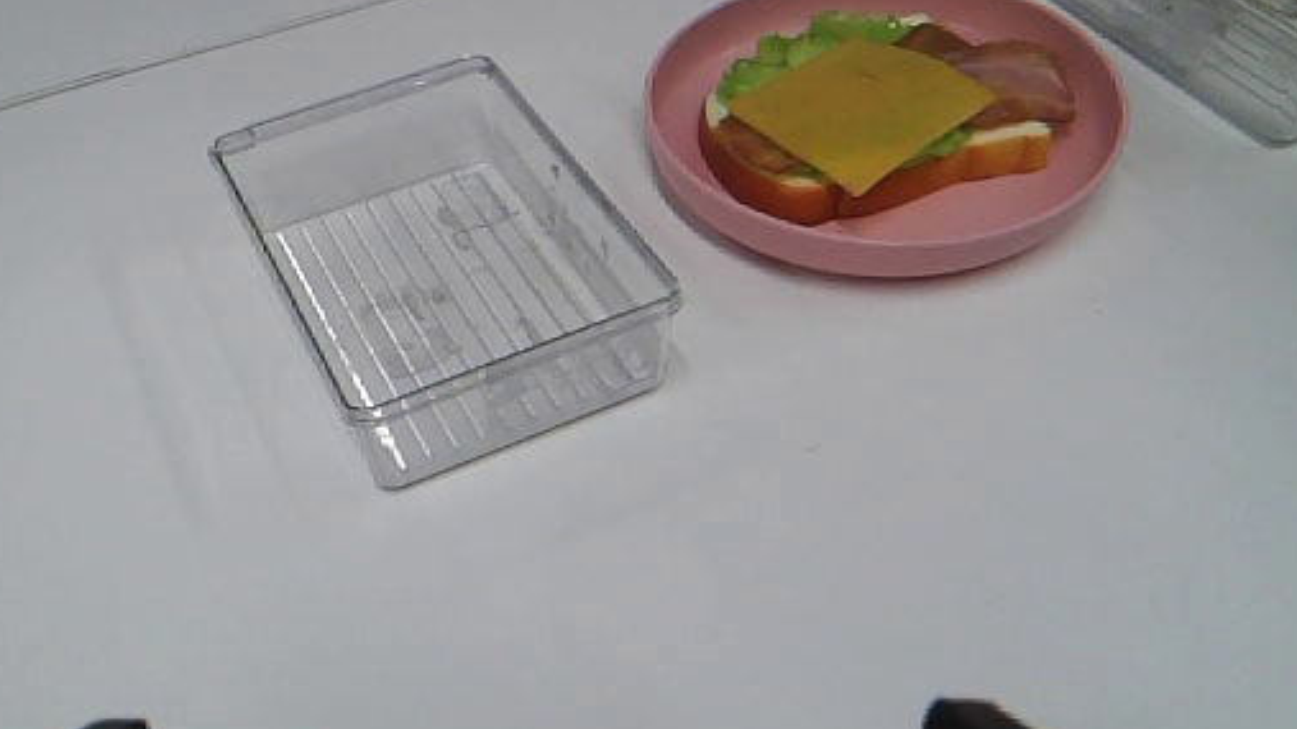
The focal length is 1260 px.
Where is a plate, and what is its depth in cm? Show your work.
Position in the image: (970, 226)
Edges: (648, 124), (1126, 124)
Span in pixels = 1126 - 648 = 478 px
True span ~ 20.5 cm
Depth = focal length * true span / span in pixels = 1260 * 20.5 / 478 = 54.0 cm
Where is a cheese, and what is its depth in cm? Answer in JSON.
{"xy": [855, 111], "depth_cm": 55.6}
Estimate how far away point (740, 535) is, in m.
0.450
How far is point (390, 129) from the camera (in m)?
0.578
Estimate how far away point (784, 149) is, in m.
0.550
